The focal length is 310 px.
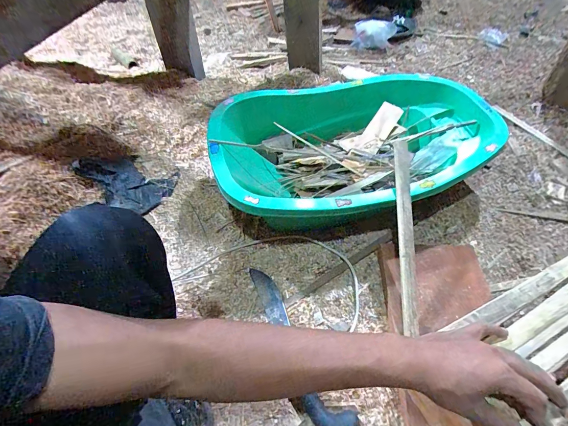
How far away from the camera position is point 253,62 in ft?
4.440

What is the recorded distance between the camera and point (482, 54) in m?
1.361

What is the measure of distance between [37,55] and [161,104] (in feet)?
3.775

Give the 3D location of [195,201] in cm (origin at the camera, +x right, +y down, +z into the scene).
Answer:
(-24.3, -3.2, 85.8)

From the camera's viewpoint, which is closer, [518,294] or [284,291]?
[518,294]

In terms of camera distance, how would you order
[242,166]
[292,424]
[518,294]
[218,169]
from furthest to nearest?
[242,166]
[218,169]
[292,424]
[518,294]

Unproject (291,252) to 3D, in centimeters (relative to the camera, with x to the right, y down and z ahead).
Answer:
(1.7, 9.3, 72.8)

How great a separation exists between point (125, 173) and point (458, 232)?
0.867 meters

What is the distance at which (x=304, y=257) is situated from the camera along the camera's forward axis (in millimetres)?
717

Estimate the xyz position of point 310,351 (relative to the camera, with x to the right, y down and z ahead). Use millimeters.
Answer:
(27, 138, 310)

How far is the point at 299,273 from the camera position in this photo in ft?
2.298

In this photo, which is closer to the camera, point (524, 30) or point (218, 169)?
point (218, 169)

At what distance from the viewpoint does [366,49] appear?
136.5 centimetres

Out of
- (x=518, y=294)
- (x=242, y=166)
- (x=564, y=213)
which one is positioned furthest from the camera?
(x=564, y=213)

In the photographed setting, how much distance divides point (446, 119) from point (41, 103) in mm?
1204

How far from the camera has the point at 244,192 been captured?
0.617 meters

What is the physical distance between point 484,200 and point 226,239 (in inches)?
26.57

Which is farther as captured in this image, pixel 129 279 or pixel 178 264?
pixel 178 264

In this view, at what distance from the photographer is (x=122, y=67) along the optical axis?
4.663 feet

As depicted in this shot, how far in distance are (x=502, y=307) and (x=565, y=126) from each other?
2.998 ft

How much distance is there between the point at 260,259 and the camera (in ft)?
2.377

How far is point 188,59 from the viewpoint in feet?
4.880

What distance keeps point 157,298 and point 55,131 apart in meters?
0.833
